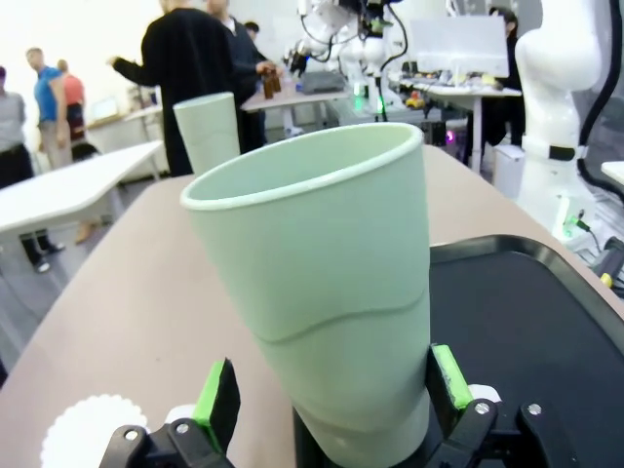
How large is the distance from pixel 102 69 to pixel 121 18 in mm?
716

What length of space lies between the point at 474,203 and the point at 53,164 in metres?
3.13

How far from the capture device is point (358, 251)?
88mm

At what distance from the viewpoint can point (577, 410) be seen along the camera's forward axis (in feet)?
0.54

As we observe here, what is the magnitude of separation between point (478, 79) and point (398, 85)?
1.960ft

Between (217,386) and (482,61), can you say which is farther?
(482,61)

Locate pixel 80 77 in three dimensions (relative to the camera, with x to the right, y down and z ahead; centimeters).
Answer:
(-300.1, -211.8, 358.3)

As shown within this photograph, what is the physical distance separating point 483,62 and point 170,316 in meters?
2.08

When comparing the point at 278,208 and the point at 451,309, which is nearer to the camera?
the point at 278,208

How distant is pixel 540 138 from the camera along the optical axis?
1.705 feet

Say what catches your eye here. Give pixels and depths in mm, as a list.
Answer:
- cup (321,301): 95 mm
- bare coaster (89,429): 200 mm

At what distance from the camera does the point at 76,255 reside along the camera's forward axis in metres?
2.40

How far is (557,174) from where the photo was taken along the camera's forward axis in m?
0.52

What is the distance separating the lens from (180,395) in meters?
0.23

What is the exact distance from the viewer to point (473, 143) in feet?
6.72

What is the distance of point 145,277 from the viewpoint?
1.239ft

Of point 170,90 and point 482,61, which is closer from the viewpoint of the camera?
point 170,90

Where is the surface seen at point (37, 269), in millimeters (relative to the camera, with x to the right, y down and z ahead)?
(-2220, 237, 2270)
